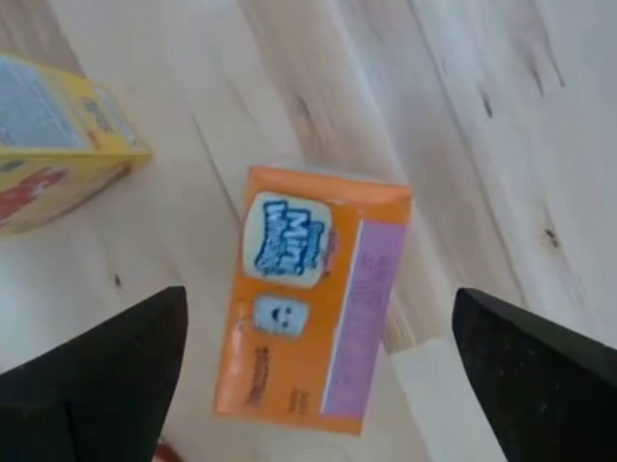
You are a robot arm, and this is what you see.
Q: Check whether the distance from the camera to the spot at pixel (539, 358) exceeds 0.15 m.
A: No.
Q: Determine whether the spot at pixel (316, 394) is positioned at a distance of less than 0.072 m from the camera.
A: No.
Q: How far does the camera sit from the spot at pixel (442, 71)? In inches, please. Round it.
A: 9 in.
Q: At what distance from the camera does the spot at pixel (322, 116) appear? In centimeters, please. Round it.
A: 23 cm.
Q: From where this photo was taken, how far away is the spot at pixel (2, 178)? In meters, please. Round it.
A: 0.13 m.
